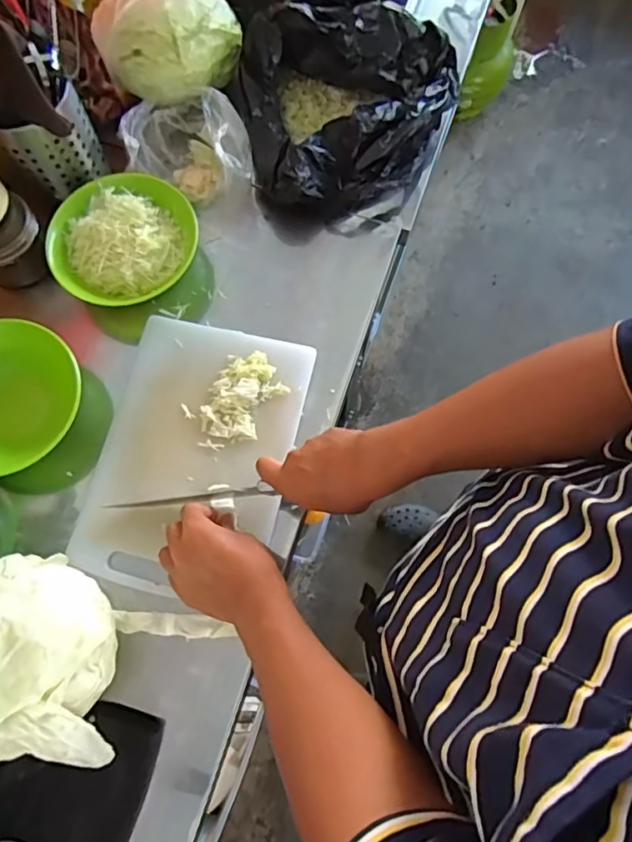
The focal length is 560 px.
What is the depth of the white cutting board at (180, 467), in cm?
62.8
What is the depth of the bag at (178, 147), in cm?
68.7
